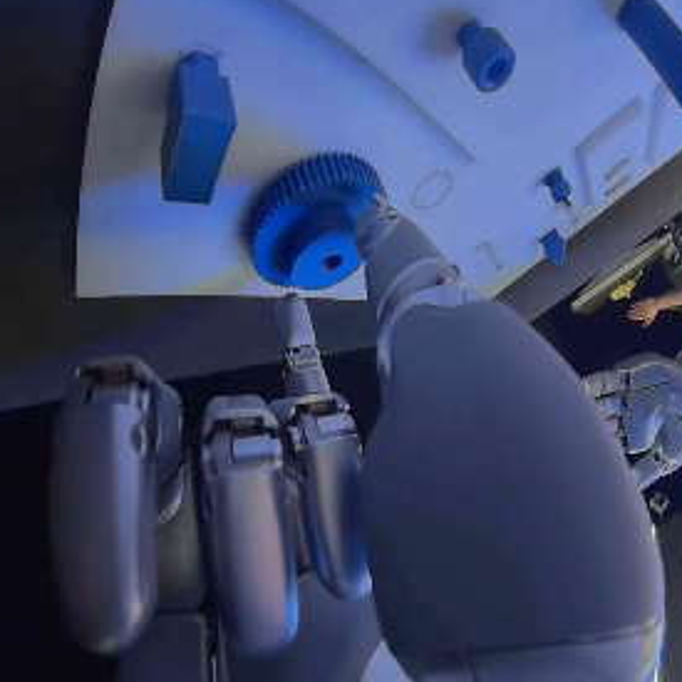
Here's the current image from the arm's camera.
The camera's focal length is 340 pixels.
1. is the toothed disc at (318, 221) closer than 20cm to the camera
Yes.
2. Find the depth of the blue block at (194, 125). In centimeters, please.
~6.3cm.
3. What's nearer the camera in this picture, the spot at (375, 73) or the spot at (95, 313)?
The spot at (375, 73).
